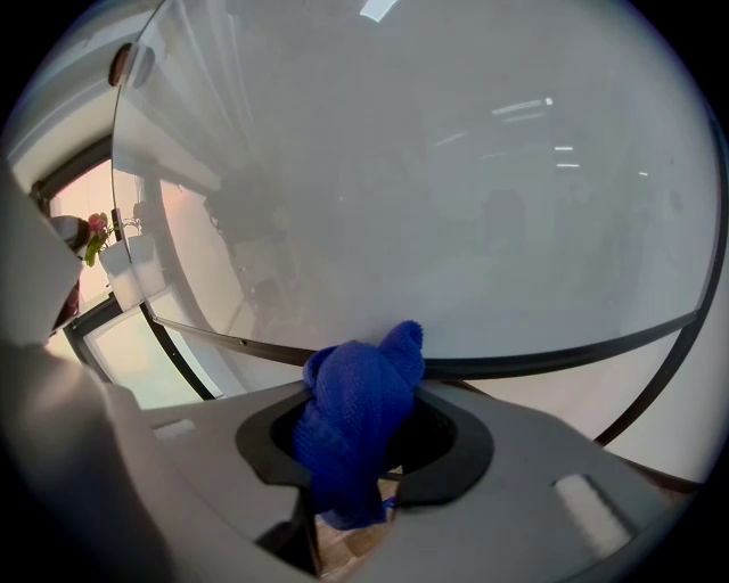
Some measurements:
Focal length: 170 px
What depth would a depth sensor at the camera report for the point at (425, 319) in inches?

3.9in

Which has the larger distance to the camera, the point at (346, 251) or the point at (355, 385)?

the point at (346, 251)

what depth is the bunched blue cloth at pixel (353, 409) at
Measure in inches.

2.5in

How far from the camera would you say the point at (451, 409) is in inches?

2.4in

